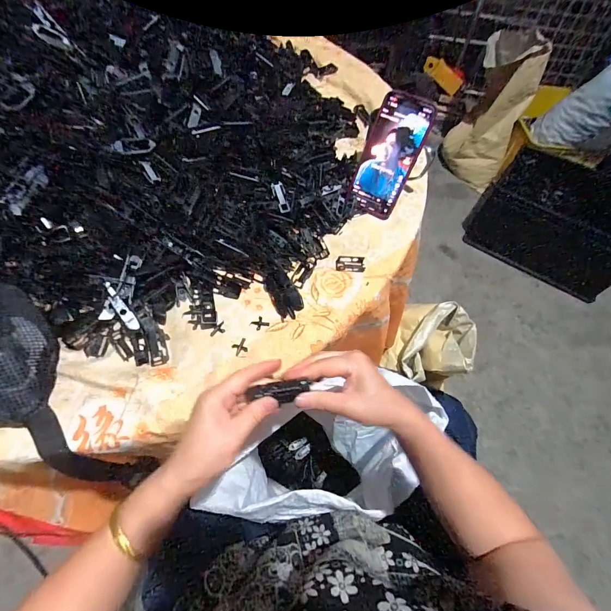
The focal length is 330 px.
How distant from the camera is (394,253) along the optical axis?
0.468 meters

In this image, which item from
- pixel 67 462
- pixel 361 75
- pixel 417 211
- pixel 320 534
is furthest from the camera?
pixel 361 75

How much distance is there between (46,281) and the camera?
39.2 centimetres

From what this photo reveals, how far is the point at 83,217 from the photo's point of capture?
16.23 inches

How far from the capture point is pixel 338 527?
0.421 m

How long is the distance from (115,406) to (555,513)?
124.9 cm

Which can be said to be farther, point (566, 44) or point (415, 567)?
point (566, 44)

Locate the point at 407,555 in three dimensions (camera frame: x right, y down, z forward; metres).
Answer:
(0.119, 0.291, 0.381)

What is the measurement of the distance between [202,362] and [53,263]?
0.228 meters

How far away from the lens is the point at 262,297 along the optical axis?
424 mm

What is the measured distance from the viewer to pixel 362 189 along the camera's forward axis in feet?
1.622

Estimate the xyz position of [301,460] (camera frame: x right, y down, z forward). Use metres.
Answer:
(-0.011, 0.404, 0.852)

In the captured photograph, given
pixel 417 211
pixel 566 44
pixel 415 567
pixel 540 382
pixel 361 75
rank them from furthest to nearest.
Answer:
pixel 566 44, pixel 540 382, pixel 361 75, pixel 417 211, pixel 415 567

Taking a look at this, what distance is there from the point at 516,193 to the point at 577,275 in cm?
38.6

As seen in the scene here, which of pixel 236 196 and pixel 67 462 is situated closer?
pixel 67 462

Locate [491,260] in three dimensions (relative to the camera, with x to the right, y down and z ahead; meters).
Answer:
(0.718, -0.173, 1.261)

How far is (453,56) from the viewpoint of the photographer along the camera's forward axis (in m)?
1.519

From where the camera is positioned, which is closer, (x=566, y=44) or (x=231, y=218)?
(x=231, y=218)

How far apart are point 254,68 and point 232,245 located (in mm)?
365

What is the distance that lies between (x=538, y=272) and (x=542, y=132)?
1.761 ft

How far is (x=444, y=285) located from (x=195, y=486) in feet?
3.969

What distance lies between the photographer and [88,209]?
412 mm

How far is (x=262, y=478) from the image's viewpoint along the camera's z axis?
0.595 metres
